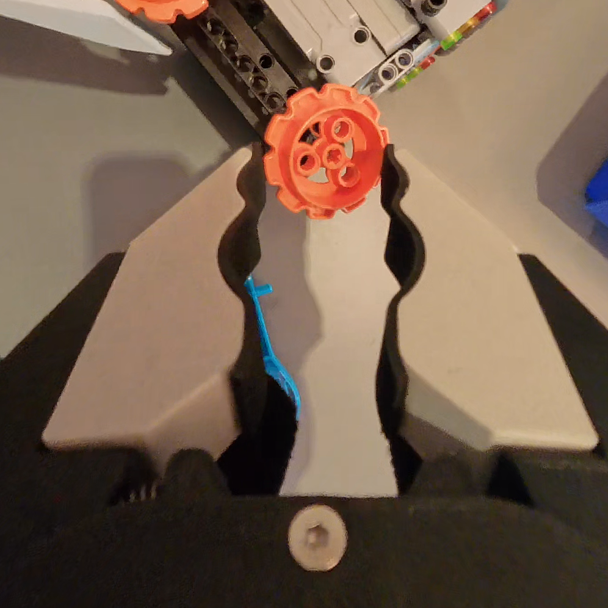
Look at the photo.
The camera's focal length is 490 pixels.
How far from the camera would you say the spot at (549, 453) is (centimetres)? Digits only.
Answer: 6.6
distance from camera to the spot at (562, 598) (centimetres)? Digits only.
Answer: 5.2
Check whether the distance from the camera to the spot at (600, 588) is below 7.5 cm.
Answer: yep
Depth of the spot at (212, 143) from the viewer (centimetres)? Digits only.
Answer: 24.5
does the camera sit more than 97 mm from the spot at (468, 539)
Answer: nope
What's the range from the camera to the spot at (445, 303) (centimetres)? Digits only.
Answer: 8.3
